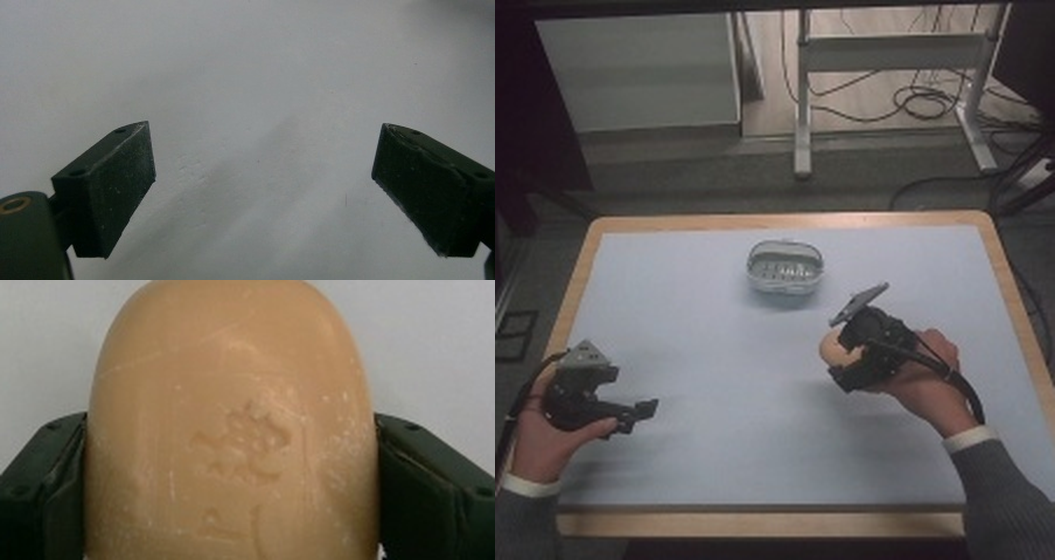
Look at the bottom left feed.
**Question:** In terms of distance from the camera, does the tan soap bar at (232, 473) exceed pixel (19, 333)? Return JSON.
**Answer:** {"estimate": false}

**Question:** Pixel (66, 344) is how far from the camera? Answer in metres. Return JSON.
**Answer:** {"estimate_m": 0.181}

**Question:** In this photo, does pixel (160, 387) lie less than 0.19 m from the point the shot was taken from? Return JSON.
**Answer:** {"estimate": true}

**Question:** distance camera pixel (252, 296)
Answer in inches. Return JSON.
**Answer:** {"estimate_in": 3.5}

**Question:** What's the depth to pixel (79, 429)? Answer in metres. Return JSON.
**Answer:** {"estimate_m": 0.088}

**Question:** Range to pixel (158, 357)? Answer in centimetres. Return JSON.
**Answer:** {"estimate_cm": 8.0}

